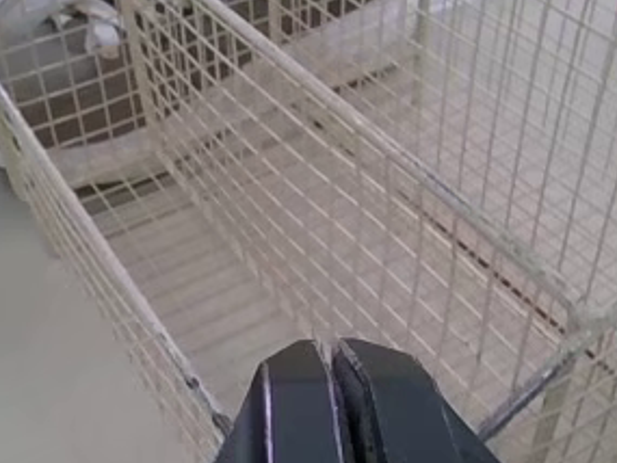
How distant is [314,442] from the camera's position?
7.2cm

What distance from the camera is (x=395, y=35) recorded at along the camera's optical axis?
464mm

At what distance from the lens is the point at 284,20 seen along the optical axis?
1.412ft

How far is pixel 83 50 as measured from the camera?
38.3cm

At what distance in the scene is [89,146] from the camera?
0.401 meters

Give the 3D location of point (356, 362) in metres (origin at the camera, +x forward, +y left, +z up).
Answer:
(0.087, -0.005, -0.013)

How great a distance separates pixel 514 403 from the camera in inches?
6.28

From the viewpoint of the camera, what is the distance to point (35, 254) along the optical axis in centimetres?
38.6

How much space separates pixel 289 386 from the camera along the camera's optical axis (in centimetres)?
8.0

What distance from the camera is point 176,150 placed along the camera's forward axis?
1.383 ft
